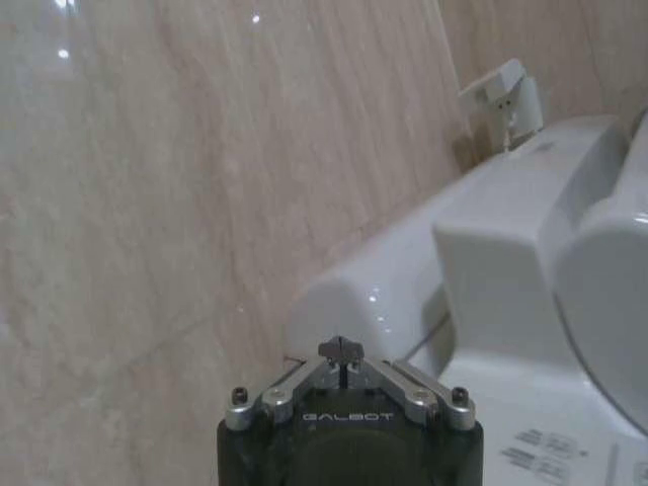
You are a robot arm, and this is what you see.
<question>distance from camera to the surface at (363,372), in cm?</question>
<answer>About 16.0 cm</answer>
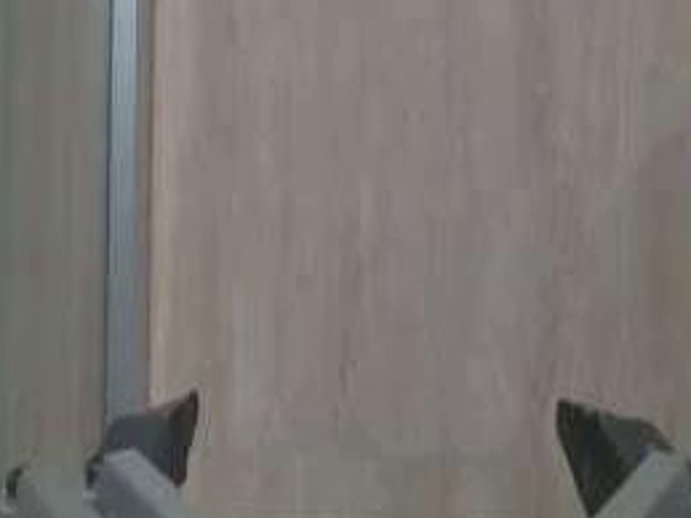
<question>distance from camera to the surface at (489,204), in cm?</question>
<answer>About 77.0 cm</answer>
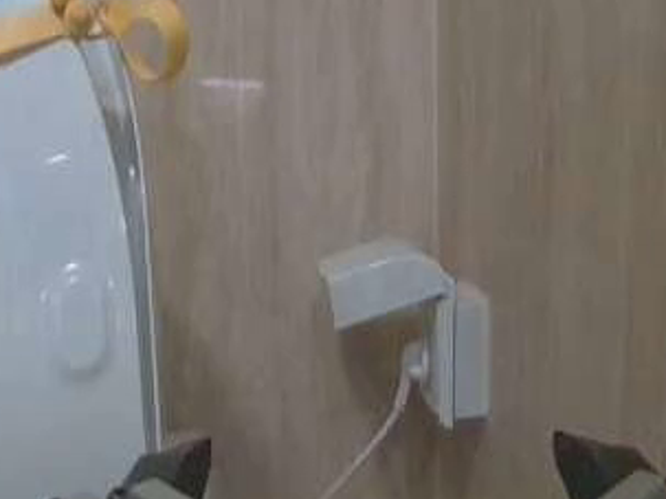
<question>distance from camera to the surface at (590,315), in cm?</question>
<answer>About 49.7 cm</answer>
